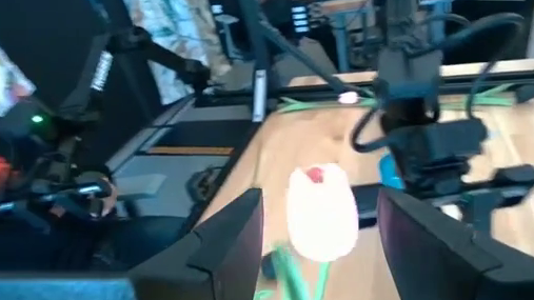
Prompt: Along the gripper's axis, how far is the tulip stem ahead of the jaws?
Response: 0.308 meters from the fingertips.

